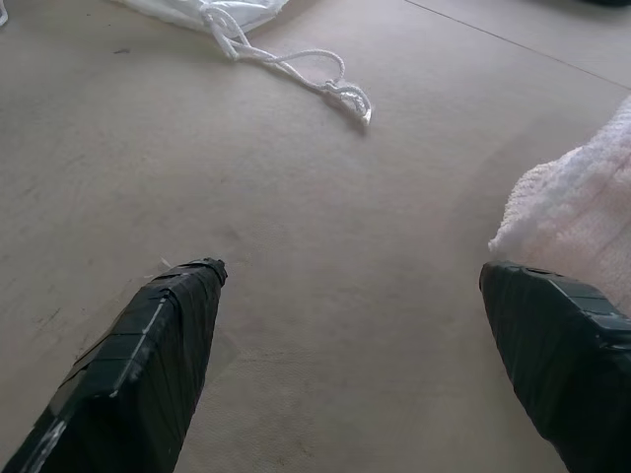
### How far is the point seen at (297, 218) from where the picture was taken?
approx. 16.1 centimetres

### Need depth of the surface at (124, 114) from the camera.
approx. 19.3 centimetres

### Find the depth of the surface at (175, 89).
approx. 21.0 centimetres

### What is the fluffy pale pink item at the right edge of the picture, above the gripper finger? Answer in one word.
Towel

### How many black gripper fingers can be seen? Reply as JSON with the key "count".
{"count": 2}

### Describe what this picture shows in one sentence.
Two black, tape-wrapped gripper fingers reach over a plain greyish-beige surface, with a fluffy pale pink cloth on the right and a white drawstring cord attached to a whitish bag at the top.

